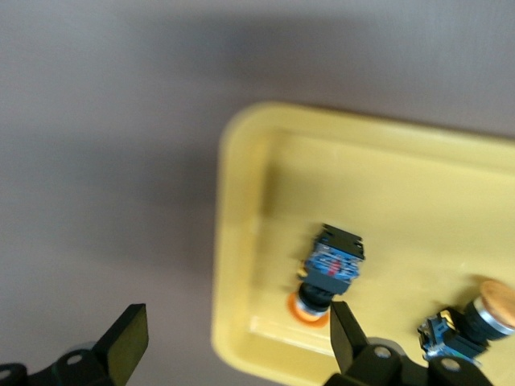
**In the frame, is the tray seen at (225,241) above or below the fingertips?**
above

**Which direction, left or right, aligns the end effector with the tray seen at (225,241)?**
left

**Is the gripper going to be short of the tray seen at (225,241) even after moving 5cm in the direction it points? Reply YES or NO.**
YES

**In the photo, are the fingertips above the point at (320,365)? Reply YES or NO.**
YES

